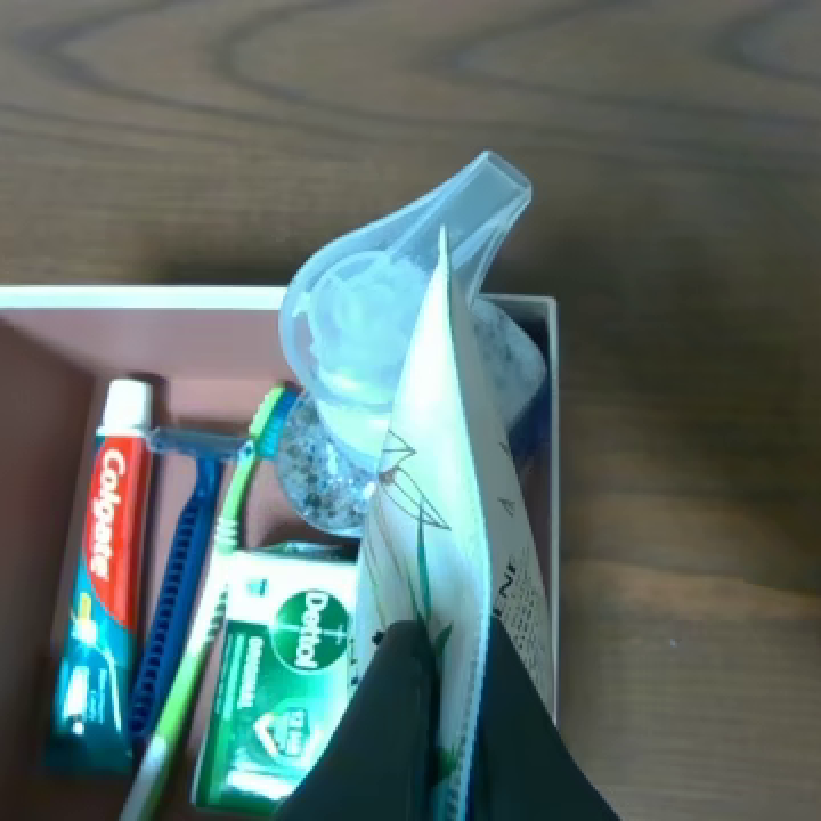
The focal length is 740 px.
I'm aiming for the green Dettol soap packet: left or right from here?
left

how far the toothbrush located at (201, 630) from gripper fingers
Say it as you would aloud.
eight inches

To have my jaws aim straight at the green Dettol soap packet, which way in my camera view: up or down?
down

